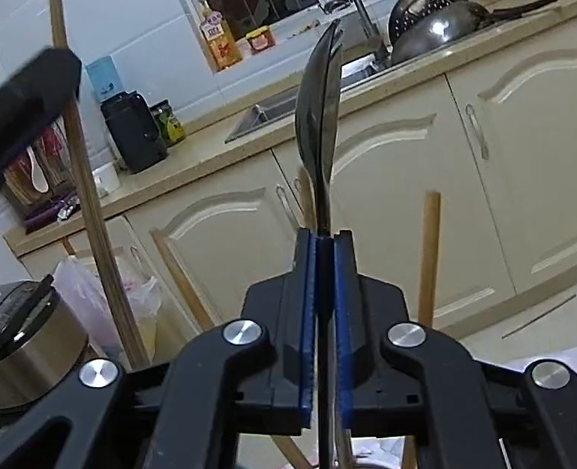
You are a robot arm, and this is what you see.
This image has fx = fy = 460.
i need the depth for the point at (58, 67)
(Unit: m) 0.133 meters.
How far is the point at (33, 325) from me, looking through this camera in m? 0.771 meters.
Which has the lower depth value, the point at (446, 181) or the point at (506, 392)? The point at (506, 392).
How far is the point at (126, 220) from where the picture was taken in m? 1.165 meters.
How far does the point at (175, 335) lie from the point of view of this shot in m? 1.307 meters.
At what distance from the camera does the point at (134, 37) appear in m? 1.477 meters.
